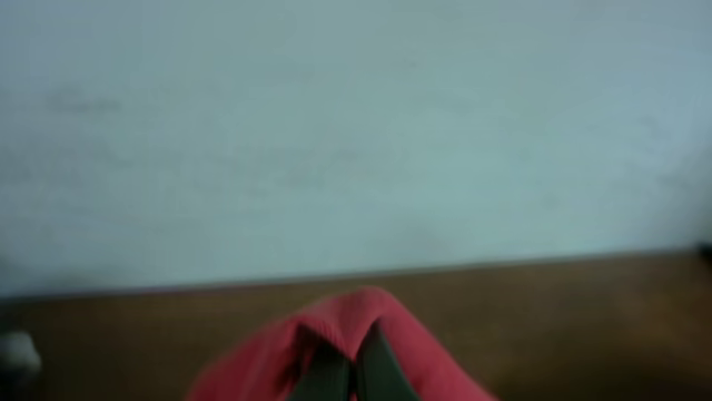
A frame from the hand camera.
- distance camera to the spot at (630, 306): 0.452 m
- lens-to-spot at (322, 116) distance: 0.286 m
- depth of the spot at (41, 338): 0.277 m
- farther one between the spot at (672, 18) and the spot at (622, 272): the spot at (622, 272)
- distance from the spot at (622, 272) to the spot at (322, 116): 0.496 m
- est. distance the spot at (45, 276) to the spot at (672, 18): 0.593 m
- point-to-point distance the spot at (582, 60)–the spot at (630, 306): 0.321 m
